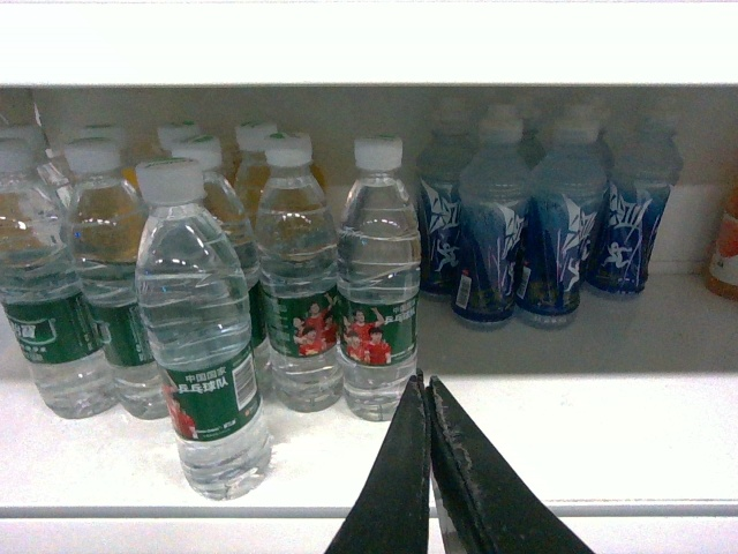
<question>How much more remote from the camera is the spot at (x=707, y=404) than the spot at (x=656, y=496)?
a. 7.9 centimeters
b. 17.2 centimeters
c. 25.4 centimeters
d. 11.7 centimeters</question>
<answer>a.</answer>
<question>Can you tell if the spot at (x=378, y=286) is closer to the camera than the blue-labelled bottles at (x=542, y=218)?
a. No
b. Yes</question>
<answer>b.</answer>
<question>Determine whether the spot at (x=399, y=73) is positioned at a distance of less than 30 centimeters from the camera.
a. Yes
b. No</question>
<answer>a.</answer>
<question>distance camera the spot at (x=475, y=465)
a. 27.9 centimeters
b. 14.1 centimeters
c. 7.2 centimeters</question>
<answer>c.</answer>
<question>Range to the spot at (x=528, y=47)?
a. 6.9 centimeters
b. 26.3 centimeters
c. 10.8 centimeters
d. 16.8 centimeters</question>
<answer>d.</answer>
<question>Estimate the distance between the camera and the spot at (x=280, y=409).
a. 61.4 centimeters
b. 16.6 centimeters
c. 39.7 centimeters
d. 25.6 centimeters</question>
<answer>c.</answer>
